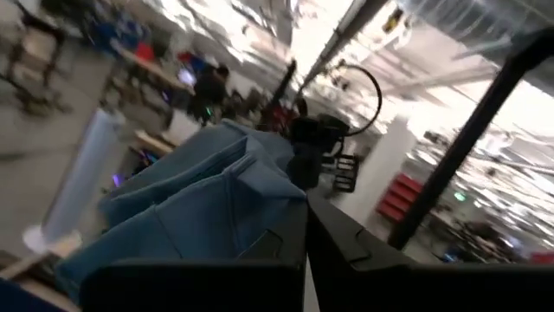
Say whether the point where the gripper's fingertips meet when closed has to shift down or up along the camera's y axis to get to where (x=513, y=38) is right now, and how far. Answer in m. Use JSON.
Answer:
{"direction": "up", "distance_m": 0.847}

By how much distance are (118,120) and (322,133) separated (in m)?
1.577

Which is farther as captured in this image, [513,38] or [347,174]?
[513,38]

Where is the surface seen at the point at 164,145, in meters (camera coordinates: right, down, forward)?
(-0.879, -0.102, 2.158)

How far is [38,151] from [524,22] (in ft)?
13.353

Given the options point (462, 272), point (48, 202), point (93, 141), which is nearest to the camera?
point (462, 272)

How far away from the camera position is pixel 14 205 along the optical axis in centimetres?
193.3

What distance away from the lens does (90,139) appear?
164.9 cm

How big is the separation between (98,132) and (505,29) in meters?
2.734

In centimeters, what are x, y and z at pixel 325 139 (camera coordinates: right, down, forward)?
(7.7, -3.2, 46.2)

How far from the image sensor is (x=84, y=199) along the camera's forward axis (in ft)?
5.849

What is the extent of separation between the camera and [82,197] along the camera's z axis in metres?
1.768

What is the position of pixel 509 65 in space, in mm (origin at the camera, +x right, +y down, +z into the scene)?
(466, -188, 561)

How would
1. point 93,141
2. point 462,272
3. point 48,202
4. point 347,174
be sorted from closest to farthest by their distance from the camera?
point 462,272 < point 347,174 < point 93,141 < point 48,202

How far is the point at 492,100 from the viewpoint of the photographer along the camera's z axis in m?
0.569

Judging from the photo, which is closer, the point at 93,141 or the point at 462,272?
the point at 462,272

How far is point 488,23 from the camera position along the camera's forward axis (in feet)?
6.363

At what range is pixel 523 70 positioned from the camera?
55.0cm

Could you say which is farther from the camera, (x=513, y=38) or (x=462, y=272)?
(x=513, y=38)

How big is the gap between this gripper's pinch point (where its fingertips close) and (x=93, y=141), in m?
1.903

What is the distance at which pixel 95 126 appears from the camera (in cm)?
163.0

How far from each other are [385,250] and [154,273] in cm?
4.9

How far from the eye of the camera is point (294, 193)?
107 mm

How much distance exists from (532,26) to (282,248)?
2.662 meters

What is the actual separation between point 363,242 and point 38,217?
258.7 centimetres

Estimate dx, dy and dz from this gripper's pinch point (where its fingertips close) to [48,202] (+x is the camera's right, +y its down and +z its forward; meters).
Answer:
(-1.768, 0.316, 2.010)

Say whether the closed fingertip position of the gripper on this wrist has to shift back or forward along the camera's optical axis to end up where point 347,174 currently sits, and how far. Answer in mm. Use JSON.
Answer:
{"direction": "forward", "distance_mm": 323}
